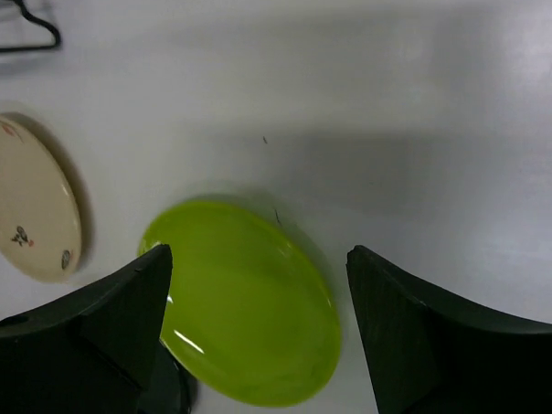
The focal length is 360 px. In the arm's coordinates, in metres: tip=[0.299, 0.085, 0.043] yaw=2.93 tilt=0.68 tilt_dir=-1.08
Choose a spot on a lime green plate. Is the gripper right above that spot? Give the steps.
Lime green plate: at (250, 324)
Spot straight below the gripper: (309, 206)
Gap right in the image ≈ -0.037 m
Gap up in the image ≈ -0.091 m
Image right, in the arm's axes = (cos(yaw), sin(yaw)) = (cos(2.93), sin(2.93)) = (-0.978, 0.210)
Image up, in the arm's axes = (-sin(yaw), cos(yaw)) = (-0.210, -0.978)
Move = gap right × image right + gap up × image up = -0.037 × (-0.978, 0.210) + (-0.091) × (-0.210, -0.978) = (0.055, 0.081) m
Goal = tip + move = (0.299, 0.085) + (0.055, 0.081) = (0.354, 0.166) m
Length of the move = √(0.055² + 0.081²) = 0.098 m
Lined up (within 0.02 m)? 0.098 ≥ 0.02, so no
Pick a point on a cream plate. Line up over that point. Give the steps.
Cream plate: at (20, 195)
Spot straight below the gripper: (309, 206)
Gap right in the image ≈ -0.272 m
Gap up in the image ≈ -0.034 m (measured parallel to the ground, though from here the point appears above the landing spot)
Image right, in the arm's axes = (cos(yaw), sin(yaw)) = (cos(2.93), sin(2.93)) = (-0.978, 0.210)
Image up, in the arm's axes = (-sin(yaw), cos(yaw)) = (-0.210, -0.978)
Move = gap right × image right + gap up × image up = -0.272 × (-0.978, 0.210) + (-0.034) × (-0.210, -0.978) = (0.273, -0.024) m
Goal = tip + move = (0.299, 0.085) + (0.273, -0.024) = (0.572, 0.061) m
Length of the move = √(0.273² + (-0.024)²) = 0.274 m
Already lined up (within 0.02 m)? 0.274 ≥ 0.02, so no
